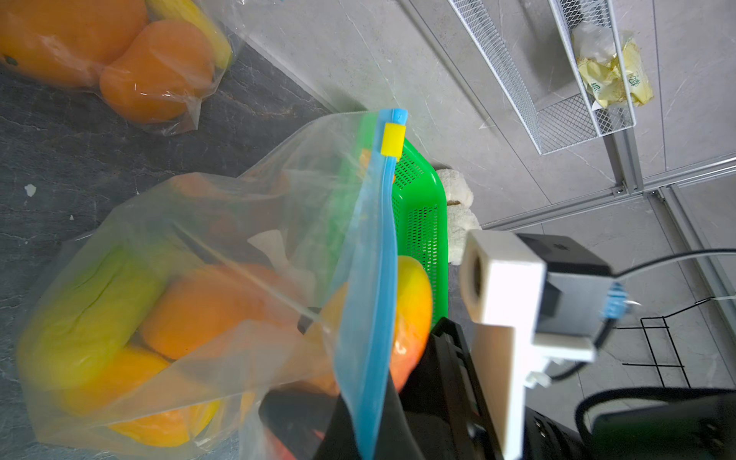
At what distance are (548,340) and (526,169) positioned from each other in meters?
0.713

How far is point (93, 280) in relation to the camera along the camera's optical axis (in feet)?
0.664

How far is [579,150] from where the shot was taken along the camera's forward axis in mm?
623

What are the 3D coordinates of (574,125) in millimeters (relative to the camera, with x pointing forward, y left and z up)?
(459, -371, 158)

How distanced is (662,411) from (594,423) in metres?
0.030

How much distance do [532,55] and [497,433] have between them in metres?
0.544

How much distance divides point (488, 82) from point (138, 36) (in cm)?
52.7

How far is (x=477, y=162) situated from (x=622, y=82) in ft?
1.123

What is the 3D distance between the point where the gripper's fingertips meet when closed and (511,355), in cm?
5.8

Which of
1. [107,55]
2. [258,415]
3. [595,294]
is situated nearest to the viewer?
[595,294]

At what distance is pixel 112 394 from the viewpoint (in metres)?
0.180

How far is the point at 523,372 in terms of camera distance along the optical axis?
0.103 m

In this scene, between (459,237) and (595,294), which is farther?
(459,237)

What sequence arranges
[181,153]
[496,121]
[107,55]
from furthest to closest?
1. [496,121]
2. [181,153]
3. [107,55]

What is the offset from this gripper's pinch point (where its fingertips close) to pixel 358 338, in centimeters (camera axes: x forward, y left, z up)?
(-1.0, 0.3, 1.3)

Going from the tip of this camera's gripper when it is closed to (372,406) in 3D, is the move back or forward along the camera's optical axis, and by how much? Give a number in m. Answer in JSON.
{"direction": "back", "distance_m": 0.028}

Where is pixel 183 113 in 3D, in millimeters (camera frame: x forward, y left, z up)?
(262, 188, 101)

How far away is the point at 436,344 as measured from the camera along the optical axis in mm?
131

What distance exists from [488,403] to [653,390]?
0.071 m

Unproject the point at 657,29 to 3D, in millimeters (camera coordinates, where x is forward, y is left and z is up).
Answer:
(399, -453, 277)

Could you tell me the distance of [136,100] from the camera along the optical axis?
0.770 ft

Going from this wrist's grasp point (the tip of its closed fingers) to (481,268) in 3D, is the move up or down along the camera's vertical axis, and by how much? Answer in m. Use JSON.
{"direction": "up", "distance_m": 0.033}

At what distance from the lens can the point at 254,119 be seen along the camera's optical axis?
40.1 cm

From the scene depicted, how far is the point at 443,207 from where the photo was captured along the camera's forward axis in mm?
561

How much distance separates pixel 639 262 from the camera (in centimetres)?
66.3

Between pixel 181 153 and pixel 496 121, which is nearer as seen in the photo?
pixel 181 153

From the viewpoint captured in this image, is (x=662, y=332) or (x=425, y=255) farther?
(x=662, y=332)
